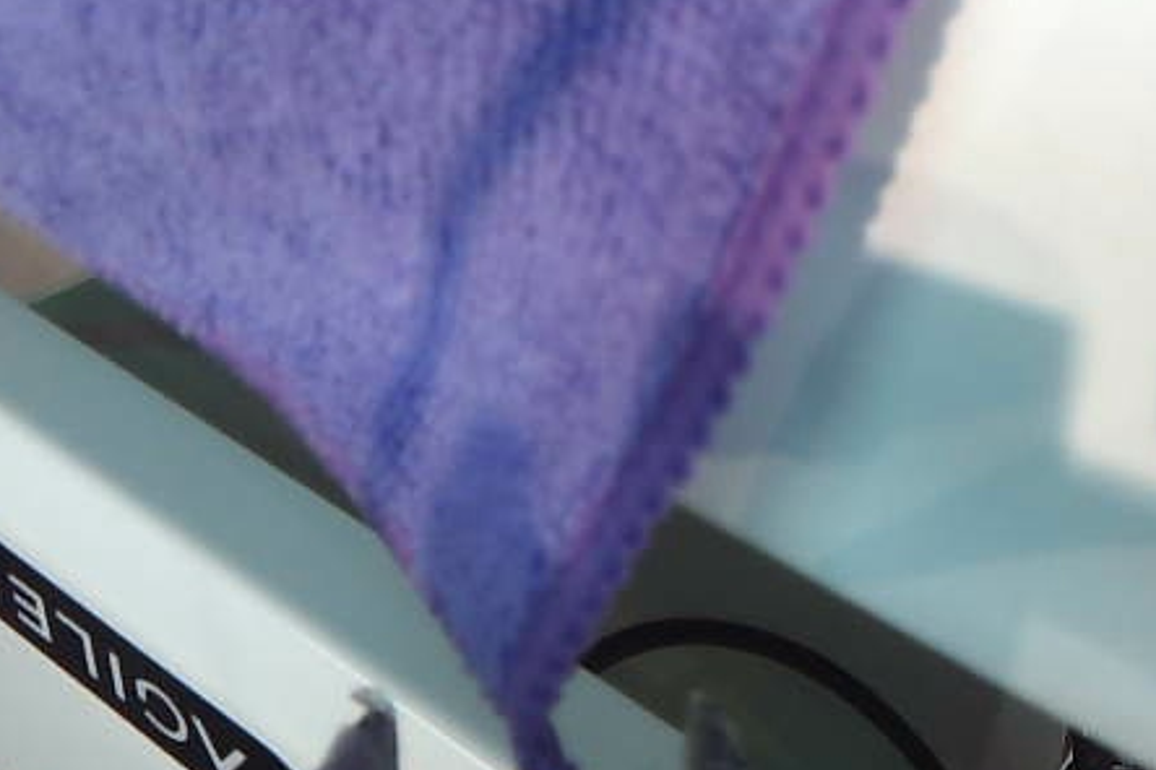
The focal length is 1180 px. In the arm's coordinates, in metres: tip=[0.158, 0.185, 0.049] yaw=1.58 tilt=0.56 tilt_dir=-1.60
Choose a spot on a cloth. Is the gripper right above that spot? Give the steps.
Cloth: pixel (329, 24)
Going straight down, the gripper lands at: (565, 694)
Gap right in the picture ≈ -0.030 m
Gap up in the picture ≈ 0.048 m
Picture right, in the arm's axes = (cos(yaw), sin(yaw)) = (cos(1.58), sin(1.58)) = (-0.009, 1.000)
Picture up, in the arm's axes = (-sin(yaw), cos(yaw)) = (-1.000, -0.009)
Move = gap right · picture right + gap up · picture up = -0.030 · (-0.009, 1.000) + 0.048 · (-1.000, -0.009) = (-0.048, -0.030) m
New position = tip + move = (0.158, 0.185) + (-0.048, -0.030) = (0.110, 0.155) m
Distance to move = √((-0.048)² + (-0.030)²) = 0.057 m
Lined up (within 0.02 m)? 0.057 ≥ 0.02, so no
